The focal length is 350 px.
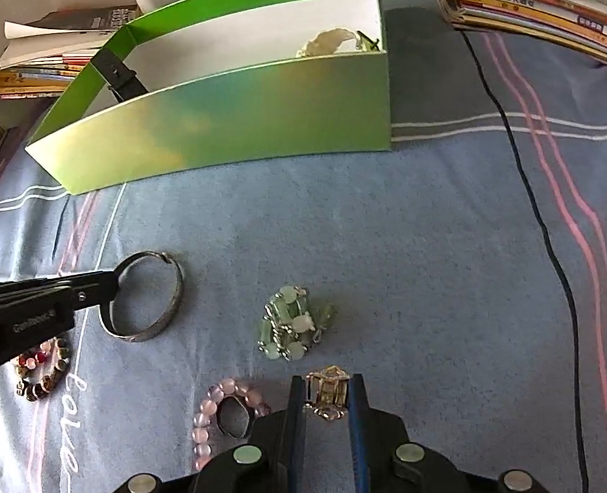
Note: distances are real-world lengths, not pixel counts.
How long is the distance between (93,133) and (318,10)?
24.0cm

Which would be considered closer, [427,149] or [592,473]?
[592,473]

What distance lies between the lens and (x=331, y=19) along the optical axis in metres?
0.30

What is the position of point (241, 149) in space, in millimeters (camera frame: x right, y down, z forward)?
(-41, -64, 224)

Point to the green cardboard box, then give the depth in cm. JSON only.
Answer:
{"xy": [243, 119], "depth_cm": 20.0}

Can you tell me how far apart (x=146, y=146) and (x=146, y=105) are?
40 millimetres

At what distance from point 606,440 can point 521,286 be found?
9.2 cm

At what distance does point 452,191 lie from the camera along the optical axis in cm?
18.9

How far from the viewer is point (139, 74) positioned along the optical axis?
13.35 inches

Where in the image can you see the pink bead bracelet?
[202, 435]

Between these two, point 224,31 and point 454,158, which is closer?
point 454,158

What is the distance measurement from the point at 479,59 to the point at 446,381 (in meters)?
0.26

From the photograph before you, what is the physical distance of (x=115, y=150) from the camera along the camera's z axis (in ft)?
0.73

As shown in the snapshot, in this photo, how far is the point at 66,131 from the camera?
201 millimetres

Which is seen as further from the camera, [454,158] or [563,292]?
[454,158]

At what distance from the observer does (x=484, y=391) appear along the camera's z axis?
5.19 inches

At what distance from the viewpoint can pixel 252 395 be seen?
0.501 ft

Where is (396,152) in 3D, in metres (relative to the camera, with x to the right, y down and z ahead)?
(0.057, -0.061, 0.211)

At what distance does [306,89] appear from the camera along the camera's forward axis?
0.18 meters

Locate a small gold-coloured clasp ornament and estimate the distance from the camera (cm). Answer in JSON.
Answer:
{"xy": [329, 393], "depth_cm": 12.2}
